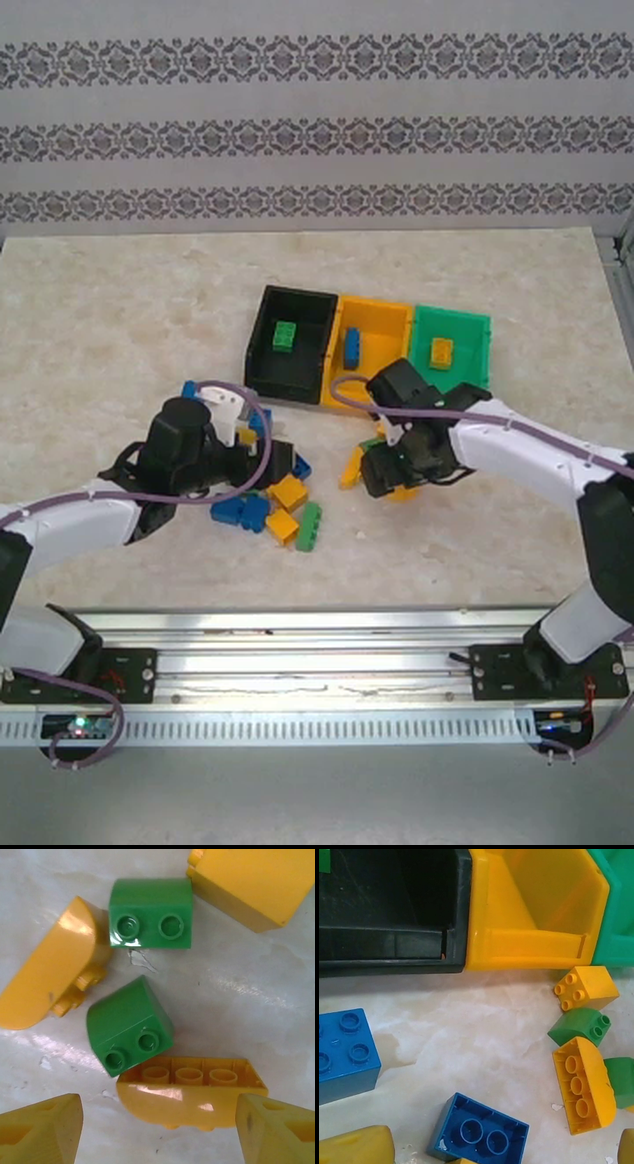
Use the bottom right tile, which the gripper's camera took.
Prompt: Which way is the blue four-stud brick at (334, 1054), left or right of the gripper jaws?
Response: left

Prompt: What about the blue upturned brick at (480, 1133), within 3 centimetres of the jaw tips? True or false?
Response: false

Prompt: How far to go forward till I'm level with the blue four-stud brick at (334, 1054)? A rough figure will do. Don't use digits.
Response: four centimetres

